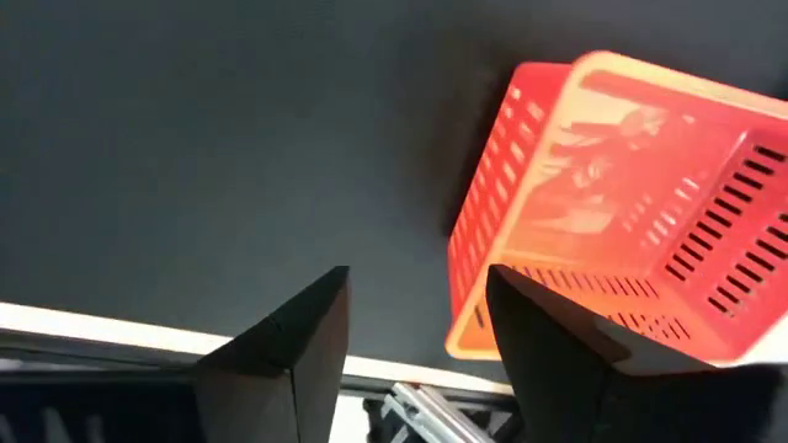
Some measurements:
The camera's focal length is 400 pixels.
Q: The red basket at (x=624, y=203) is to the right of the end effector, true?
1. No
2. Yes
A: 2. Yes
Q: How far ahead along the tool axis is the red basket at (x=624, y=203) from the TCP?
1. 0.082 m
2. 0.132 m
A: 1. 0.082 m
